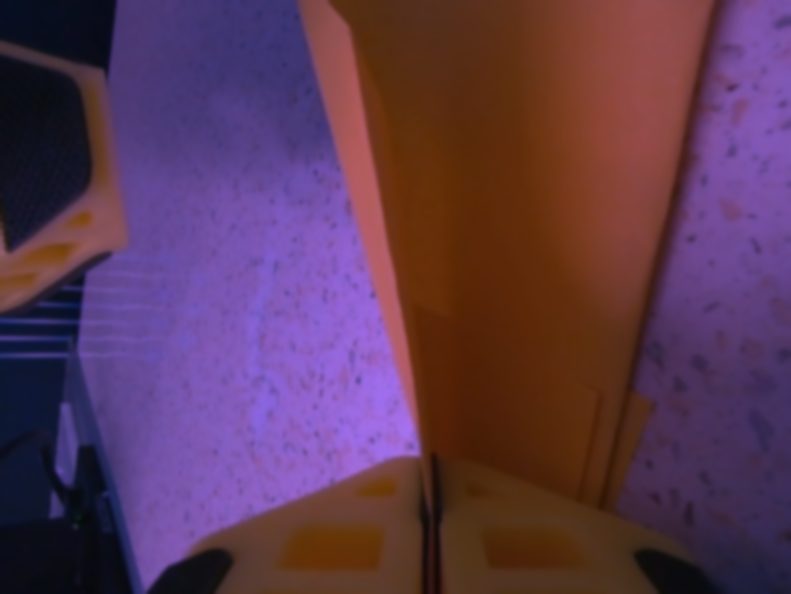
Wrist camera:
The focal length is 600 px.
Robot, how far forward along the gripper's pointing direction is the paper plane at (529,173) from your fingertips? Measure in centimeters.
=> That'd be 1.8 centimeters.
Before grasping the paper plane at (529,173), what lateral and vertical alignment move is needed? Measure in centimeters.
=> The offset is 1.4 centimeters to the right and 4.6 centimeters up.
